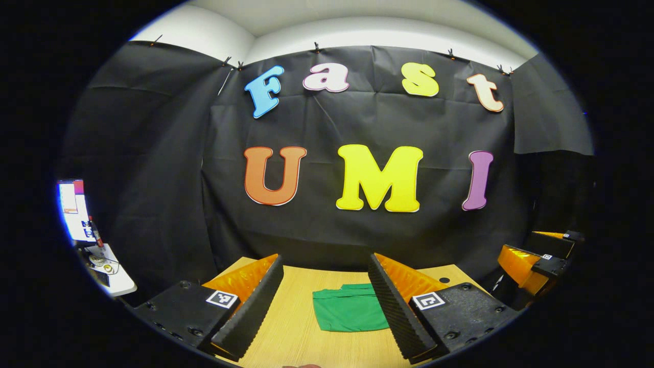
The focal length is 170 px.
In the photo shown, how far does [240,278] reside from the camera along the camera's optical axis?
3.53 inches

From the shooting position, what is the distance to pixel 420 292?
0.070 meters

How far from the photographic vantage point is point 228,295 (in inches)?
2.52

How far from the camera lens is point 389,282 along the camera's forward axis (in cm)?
8.8

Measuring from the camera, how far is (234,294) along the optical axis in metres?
0.068

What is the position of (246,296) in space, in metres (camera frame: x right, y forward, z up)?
(-0.050, 0.071, -0.077)

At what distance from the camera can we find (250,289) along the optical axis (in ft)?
0.266

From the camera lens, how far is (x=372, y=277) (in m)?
0.123

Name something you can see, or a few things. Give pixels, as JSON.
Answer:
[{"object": "folded green shirt", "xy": [349, 312]}]

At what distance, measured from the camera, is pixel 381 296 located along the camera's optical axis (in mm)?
91
